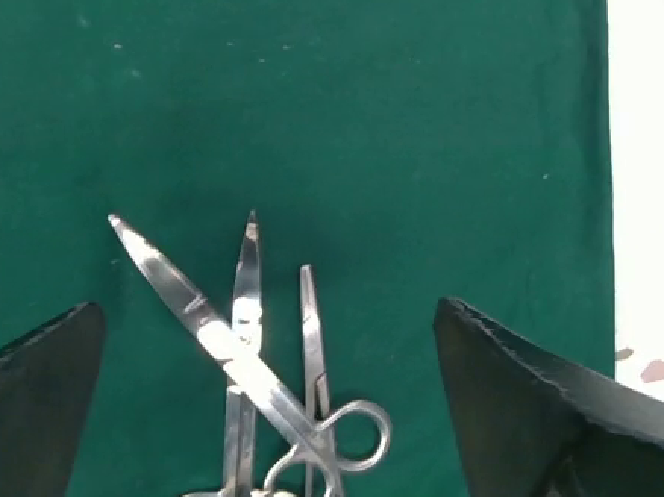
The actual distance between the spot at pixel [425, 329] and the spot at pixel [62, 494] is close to 14.5 cm.
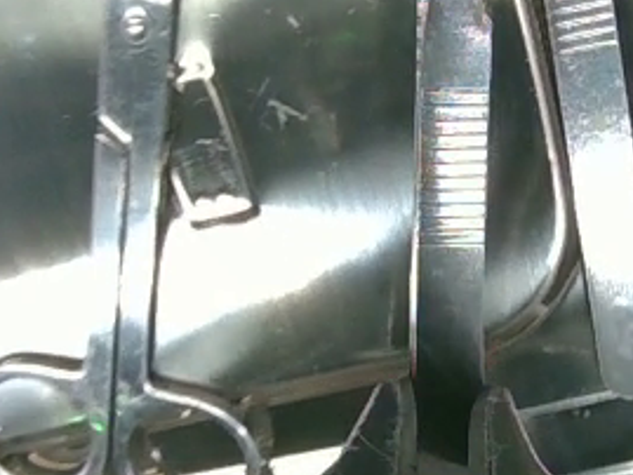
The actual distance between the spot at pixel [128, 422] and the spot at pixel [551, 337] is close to 7.7 cm.
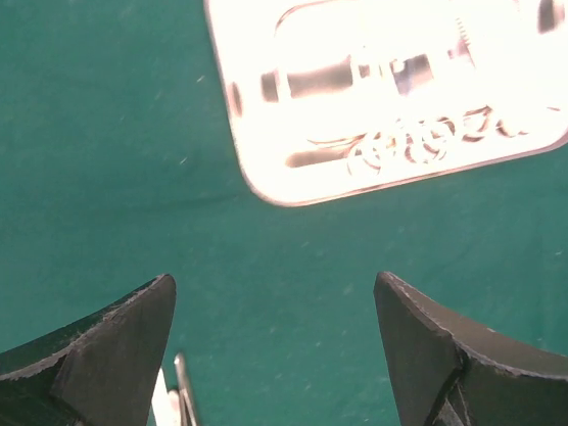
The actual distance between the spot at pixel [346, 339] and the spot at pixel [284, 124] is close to 16.2 cm.
